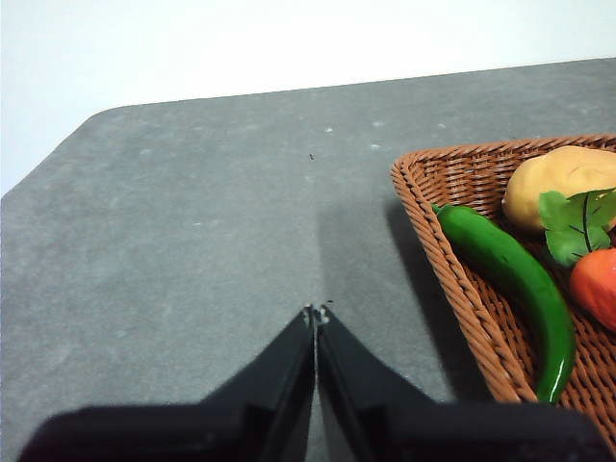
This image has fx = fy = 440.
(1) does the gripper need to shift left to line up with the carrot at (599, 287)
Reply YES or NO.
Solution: NO.
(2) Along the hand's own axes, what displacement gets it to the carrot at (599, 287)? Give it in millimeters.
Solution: Move the gripper 155 mm right, 41 mm down and 99 mm forward.
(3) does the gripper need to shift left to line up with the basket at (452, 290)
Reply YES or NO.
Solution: NO.
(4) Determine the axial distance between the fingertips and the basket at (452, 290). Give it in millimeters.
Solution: I'd say 84 mm.
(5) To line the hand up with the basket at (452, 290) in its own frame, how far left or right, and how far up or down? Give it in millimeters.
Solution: The in-plane displacement from the gripper axis to the basket at (452, 290) amounts to 70 mm right and 35 mm down.
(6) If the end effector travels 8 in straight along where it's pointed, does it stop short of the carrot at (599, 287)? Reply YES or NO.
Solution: NO.
